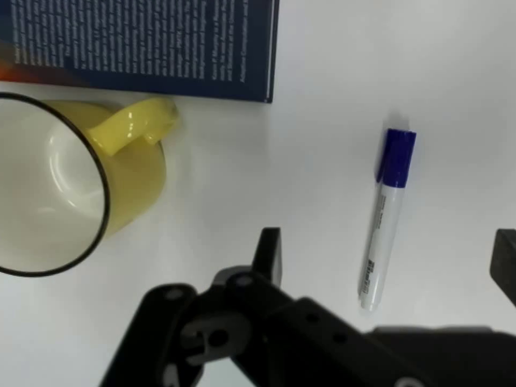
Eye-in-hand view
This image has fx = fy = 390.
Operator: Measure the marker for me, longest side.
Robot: about 5.4 in
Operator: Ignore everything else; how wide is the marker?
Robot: about 0.7 in
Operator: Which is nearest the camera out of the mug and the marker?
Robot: the mug
